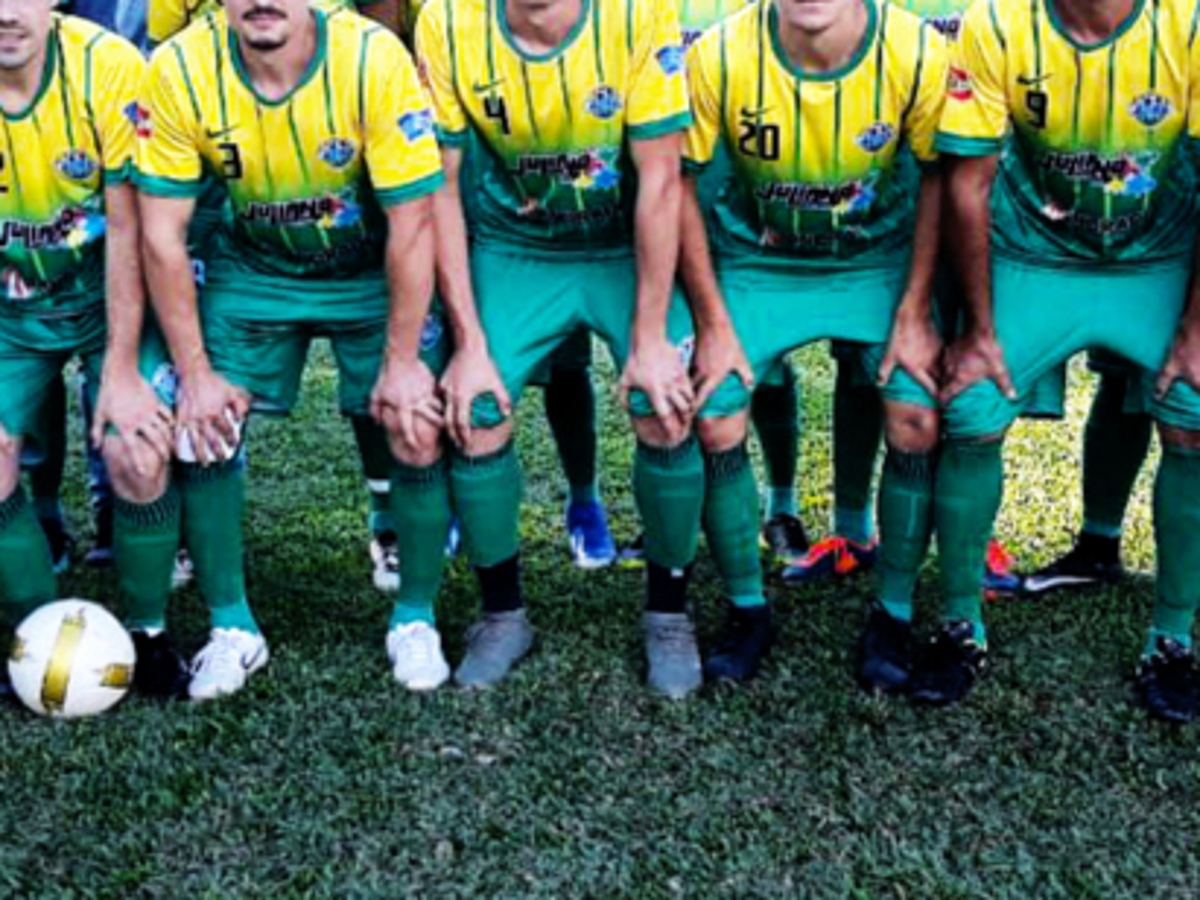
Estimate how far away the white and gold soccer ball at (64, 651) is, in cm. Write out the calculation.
Edge pixels: (9, 657), (136, 657)
Real size ≈ 29.3 cm
Size in the image = 136 - 9 = 127 px
Focal length ≈ 1880 px
Distance = focal length × real size / size in the image = 1880 × 29.3 / 127 = 433.7 cm
